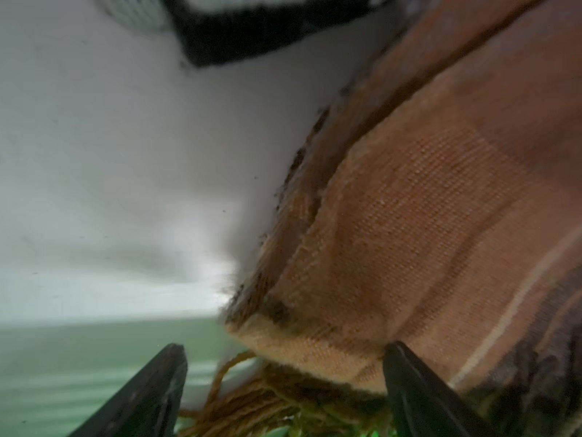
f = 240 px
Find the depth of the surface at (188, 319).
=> 12.3 centimeters.
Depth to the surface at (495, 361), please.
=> 12.6 centimeters.
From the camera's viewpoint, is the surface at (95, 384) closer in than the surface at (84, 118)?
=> Nope.
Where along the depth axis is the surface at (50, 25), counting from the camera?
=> 7.9 centimeters.
